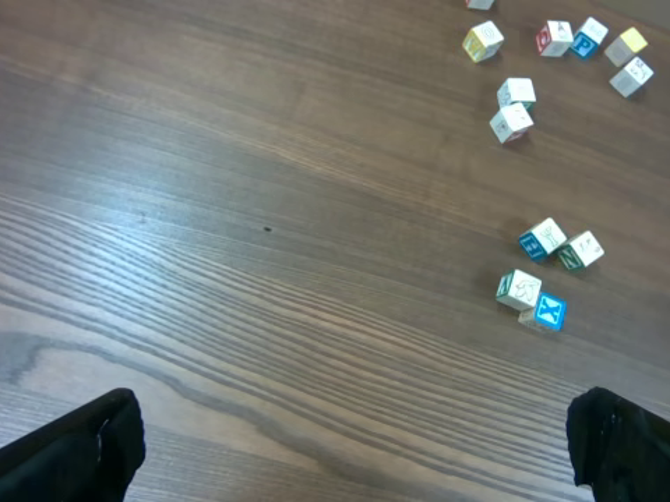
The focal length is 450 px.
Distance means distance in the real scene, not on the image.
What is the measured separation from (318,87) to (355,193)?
0.130 metres

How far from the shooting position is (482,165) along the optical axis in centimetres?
49.9

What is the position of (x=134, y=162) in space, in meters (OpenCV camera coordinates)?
(-0.194, -0.086, 0.452)

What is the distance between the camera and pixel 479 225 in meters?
0.478

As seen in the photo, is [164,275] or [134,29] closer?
[164,275]

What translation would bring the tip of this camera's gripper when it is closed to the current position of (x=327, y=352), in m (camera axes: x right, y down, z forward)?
(-0.012, 0.060, 0.328)

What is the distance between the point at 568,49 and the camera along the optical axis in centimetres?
56.4

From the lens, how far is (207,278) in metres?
0.429

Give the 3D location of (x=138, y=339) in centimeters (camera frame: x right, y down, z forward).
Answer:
(-17.1, 7.8, 40.8)

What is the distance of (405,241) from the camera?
1.518 feet

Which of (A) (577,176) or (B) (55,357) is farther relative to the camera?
(A) (577,176)

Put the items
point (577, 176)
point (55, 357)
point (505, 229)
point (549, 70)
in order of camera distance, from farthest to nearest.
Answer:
point (549, 70), point (577, 176), point (505, 229), point (55, 357)

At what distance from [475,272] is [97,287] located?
0.361 metres

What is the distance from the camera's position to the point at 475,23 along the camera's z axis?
21.89 inches

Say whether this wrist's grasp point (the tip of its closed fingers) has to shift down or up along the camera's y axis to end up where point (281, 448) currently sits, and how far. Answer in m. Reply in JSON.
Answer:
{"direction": "down", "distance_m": 0.138}

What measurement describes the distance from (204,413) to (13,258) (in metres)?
0.218

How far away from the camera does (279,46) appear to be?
50.9cm

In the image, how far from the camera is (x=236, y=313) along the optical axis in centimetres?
42.4

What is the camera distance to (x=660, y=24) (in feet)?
1.956

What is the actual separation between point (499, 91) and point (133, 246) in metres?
0.425

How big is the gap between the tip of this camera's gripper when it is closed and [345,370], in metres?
0.334

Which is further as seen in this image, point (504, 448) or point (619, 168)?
point (619, 168)

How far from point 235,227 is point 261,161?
7.6cm

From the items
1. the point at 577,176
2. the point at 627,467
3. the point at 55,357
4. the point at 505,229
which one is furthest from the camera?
the point at 577,176

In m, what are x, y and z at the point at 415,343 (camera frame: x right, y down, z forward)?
(0.078, 0.090, 0.435)

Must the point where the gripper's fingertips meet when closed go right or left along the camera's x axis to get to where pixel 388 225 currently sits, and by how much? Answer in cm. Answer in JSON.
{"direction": "right", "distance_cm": 5.1}

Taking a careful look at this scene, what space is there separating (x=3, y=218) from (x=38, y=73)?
154 millimetres
